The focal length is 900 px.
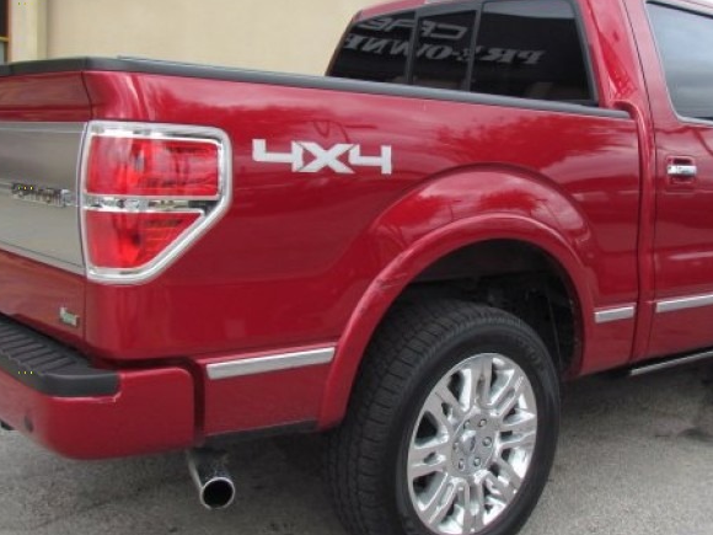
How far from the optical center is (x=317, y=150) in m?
2.40

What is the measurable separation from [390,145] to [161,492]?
1.76 m

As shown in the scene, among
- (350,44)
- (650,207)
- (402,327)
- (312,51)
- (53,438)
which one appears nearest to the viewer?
(53,438)

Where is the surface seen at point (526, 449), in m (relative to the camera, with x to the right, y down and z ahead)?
(0.58, 0.62, 3.04)

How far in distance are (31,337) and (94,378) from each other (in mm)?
450

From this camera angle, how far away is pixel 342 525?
117 inches

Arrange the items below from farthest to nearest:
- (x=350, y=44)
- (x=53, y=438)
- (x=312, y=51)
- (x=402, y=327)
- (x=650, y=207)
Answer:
(x=312, y=51) → (x=350, y=44) → (x=650, y=207) → (x=402, y=327) → (x=53, y=438)

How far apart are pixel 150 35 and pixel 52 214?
11.9 metres

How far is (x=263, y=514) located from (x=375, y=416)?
0.95 m

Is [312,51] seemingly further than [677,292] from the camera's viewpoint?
Yes

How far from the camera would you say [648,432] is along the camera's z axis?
4.26m

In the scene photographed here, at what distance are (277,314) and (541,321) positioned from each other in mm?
1435

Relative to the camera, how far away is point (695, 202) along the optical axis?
3559 millimetres

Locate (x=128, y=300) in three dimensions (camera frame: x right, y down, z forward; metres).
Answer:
(-0.55, 0.08, 2.19)

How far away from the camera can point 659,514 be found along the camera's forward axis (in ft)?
11.0

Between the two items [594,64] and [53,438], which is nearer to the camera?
[53,438]

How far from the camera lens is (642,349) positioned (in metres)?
3.50

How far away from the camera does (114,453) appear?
226 cm

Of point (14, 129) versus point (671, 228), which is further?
point (671, 228)

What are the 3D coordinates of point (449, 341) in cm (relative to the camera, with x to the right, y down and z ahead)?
(28, 22, 272)

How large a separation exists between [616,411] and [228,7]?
1013 centimetres

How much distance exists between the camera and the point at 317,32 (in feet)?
41.4

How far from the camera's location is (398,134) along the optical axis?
8.45 feet
